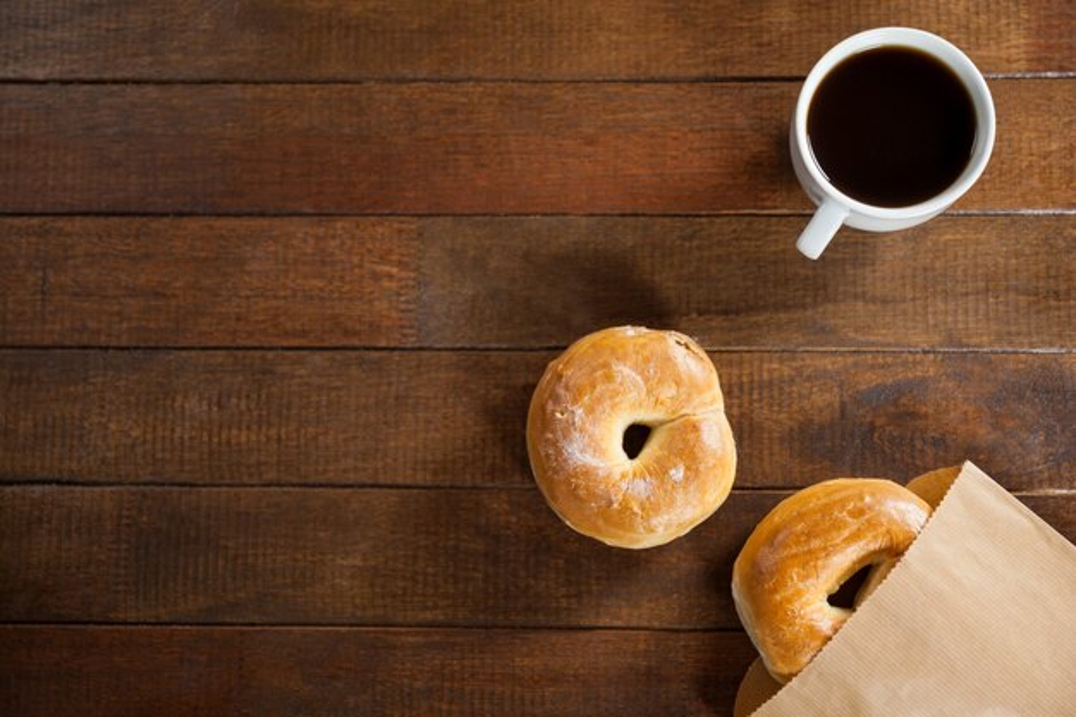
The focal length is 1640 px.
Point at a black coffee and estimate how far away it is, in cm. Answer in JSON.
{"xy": [891, 126], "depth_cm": 74.3}
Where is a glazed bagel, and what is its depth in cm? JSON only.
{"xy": [602, 422], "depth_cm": 74.2}
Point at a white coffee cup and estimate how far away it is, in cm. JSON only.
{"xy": [860, 210], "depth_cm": 72.4}
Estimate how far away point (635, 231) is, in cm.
79.9
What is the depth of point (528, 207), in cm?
80.2
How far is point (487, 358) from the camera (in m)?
0.80
